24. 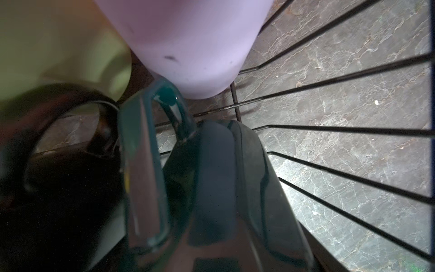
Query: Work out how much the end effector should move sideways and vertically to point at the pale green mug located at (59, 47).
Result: 71 mm to the left / 90 mm up
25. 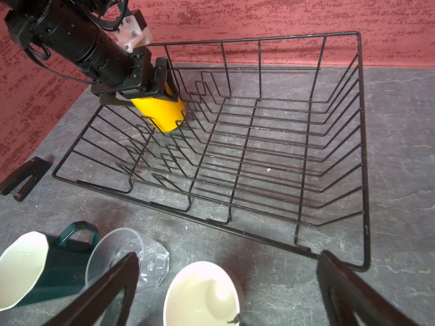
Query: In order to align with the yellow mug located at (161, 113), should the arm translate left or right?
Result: left
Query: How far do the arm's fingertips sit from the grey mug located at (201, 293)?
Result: 221 mm
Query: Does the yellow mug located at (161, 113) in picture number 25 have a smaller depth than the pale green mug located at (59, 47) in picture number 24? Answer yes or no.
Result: no
